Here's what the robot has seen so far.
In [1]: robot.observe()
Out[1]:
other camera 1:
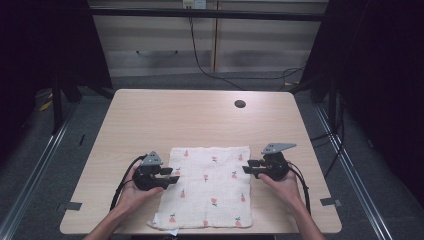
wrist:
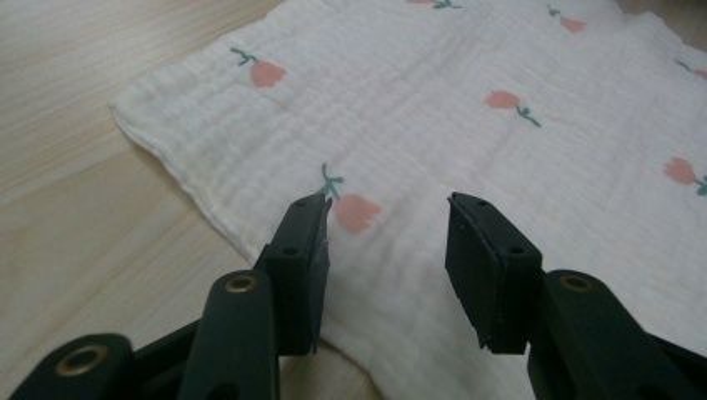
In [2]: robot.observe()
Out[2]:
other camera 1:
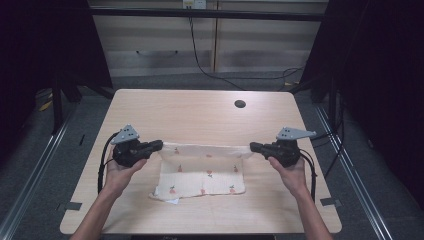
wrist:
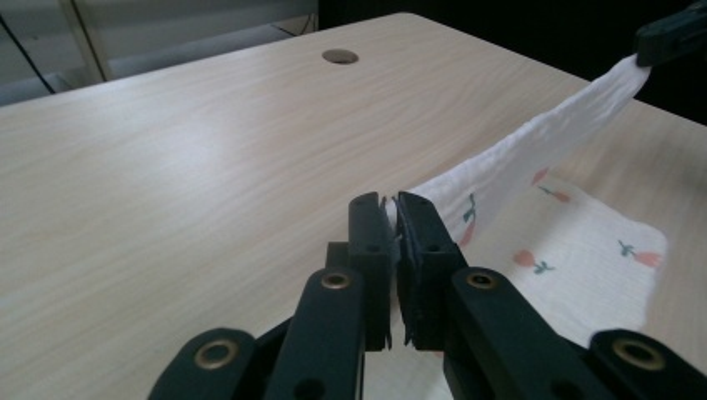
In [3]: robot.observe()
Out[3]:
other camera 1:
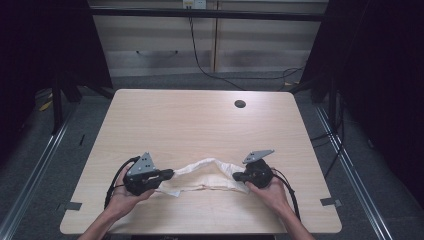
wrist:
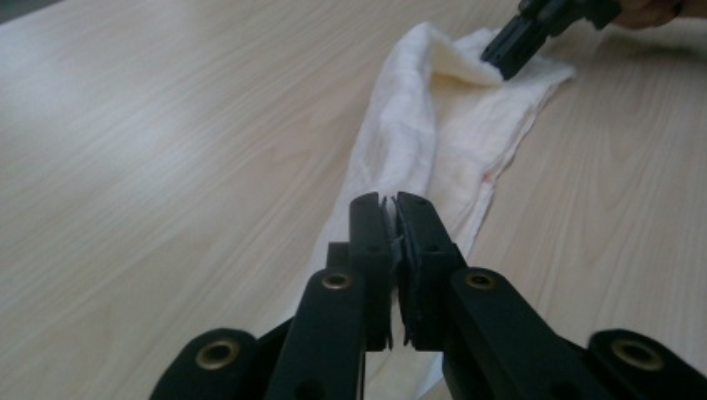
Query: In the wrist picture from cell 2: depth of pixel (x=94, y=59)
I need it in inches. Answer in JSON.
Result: {"answer_in": 47.1}
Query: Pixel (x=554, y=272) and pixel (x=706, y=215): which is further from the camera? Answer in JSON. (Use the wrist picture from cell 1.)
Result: {"answer": "pixel (x=706, y=215)"}
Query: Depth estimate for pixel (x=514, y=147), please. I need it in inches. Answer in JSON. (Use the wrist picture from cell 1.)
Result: {"answer_in": 6.2}
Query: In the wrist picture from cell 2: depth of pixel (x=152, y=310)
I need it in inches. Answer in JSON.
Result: {"answer_in": 8.1}
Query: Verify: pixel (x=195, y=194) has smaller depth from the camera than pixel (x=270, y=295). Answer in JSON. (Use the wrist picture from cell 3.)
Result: {"answer": false}
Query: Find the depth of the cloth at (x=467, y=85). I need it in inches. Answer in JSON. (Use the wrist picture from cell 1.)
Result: {"answer_in": 6.9}
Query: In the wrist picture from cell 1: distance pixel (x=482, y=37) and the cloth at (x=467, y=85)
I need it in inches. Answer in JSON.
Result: {"answer_in": 1.8}
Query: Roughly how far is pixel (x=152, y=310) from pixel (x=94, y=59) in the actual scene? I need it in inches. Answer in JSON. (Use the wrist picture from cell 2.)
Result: {"answer_in": 53.2}
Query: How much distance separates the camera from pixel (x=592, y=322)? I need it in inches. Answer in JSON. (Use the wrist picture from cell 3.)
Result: {"answer_in": 6.4}
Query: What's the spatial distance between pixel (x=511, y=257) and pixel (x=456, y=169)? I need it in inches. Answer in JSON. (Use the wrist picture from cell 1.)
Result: {"answer_in": 3.3}
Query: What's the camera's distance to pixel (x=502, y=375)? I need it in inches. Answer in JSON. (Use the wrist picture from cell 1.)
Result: {"answer_in": 4.3}
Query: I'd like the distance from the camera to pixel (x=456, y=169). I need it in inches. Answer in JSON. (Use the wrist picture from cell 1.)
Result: {"answer_in": 5.8}
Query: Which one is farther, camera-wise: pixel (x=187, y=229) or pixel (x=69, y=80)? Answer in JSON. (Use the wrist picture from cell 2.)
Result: {"answer": "pixel (x=69, y=80)"}
